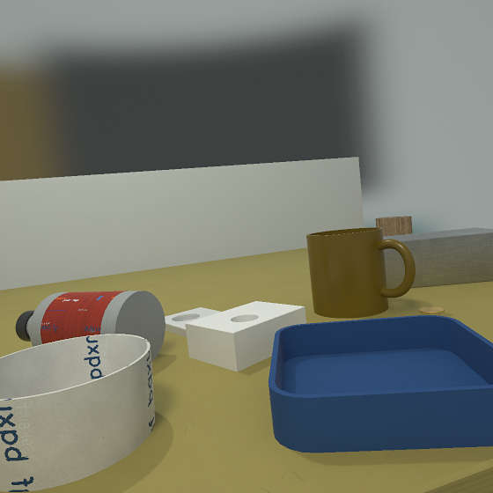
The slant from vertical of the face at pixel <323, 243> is 0°.
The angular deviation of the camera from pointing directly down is 86°.
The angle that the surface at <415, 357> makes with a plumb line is 90°.
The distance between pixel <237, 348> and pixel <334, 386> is 8.2 centimetres.
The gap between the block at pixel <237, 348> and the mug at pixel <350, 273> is 7.0 centimetres.
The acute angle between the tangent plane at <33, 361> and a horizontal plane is 87°.
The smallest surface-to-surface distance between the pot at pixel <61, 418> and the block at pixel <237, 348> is 7.1 centimetres.
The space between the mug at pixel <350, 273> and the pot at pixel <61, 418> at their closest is 22.8 centimetres.
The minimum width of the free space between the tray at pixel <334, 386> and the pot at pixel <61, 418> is 6.9 centimetres.
